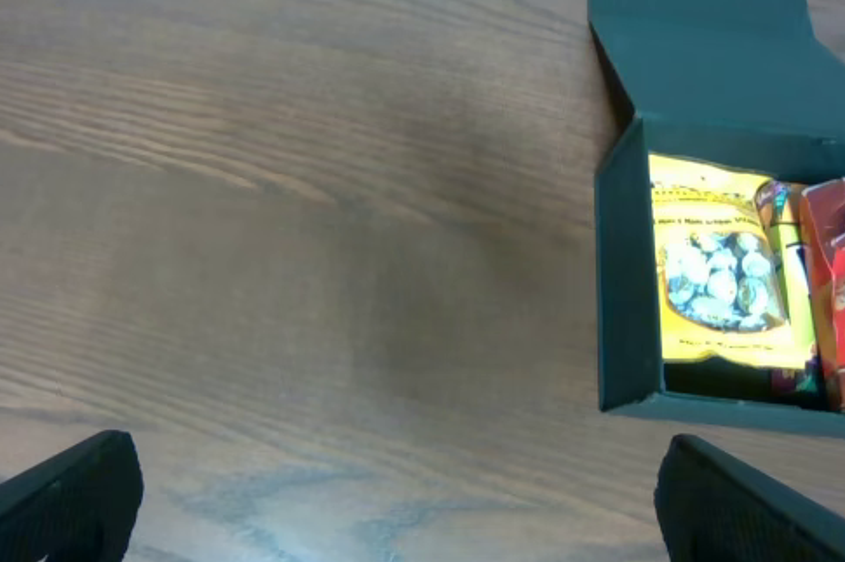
1. Calculate the end-effector-frame translation, excluding approach, that aligns the gripper with the box @ (736, 96).
Lining the jaws up with the box @ (736, 96) requires a translation of 24.1cm to the right and 0.5cm up.
2. How far off is the box @ (736, 96) from whoever took this picture?
The distance from the camera to the box @ (736, 96) is 39.8cm.
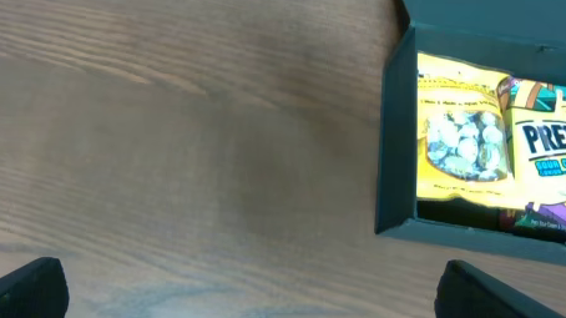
3. Calculate the end-effector-frame translation, excluding approach, that aligns the gripper with the box @ (488, 14).
Lining the jaws up with the box @ (488, 14) requires a translation of 23.8cm to the right and 0.7cm up.
4. How far off is the box @ (488, 14) from whoever took this picture?
The distance from the camera to the box @ (488, 14) is 40.1cm.
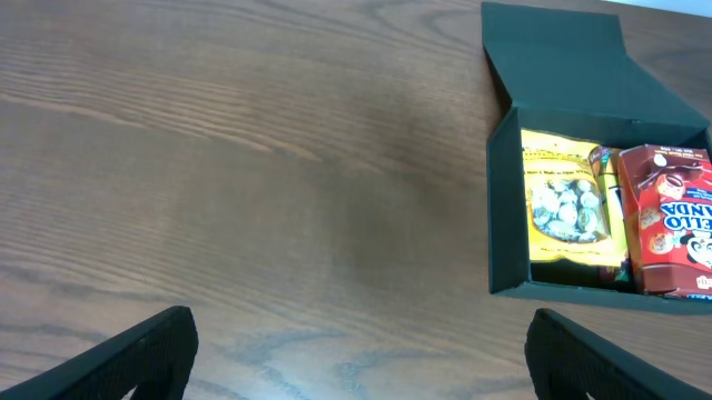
5. Calculate the end-effector-frame translation, excluding approach, that aligns the gripper with the box @ (576, 92).
Lining the jaws up with the box @ (576, 92) requires a translation of 24.1cm to the right and 0.5cm up.
6. How far off is the box @ (576, 92) from whoever took this picture?
The distance from the camera to the box @ (576, 92) is 39.7cm.
